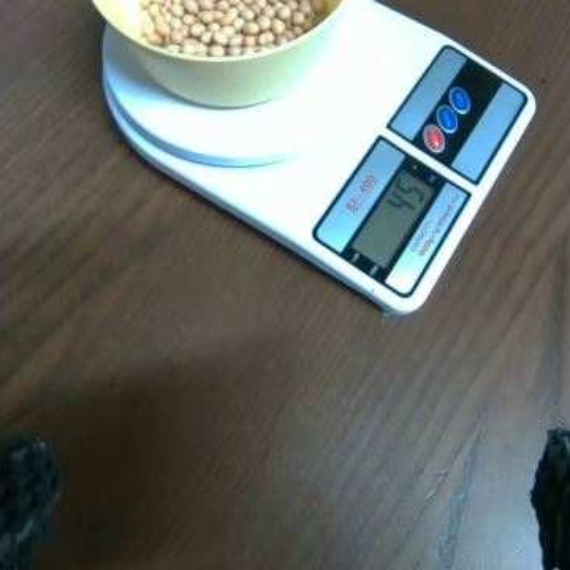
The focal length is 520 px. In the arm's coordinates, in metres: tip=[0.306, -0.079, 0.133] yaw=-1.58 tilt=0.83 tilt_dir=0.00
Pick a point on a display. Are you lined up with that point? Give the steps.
Display: pixel (401, 200)
Where the gripper would land if it went straight down: (299, 479)
Gap right in the picture: about 0.048 m
Gap up in the picture: about 0.128 m
Picture right, in the arm's axes = (cos(yaw), sin(yaw)) = (cos(-1.58), sin(-1.58)) = (-0.009, -1.000)
Picture up, in the arm's axes = (-sin(yaw), cos(yaw)) = (1.000, -0.009)
Move = gap right * picture right + gap up * picture up = 0.048 * (-0.009, -1.000) + 0.128 * (1.000, -0.009) = (0.128, -0.049) m
Goal = tip + move = (0.306, -0.079) + (0.128, -0.049) = (0.434, -0.128) m
Length of the move = sqrt(0.128^2 + (-0.049)^2) = 0.137 m
Lined up (within 0.02 m)? 0.137 >= 0.02, so no
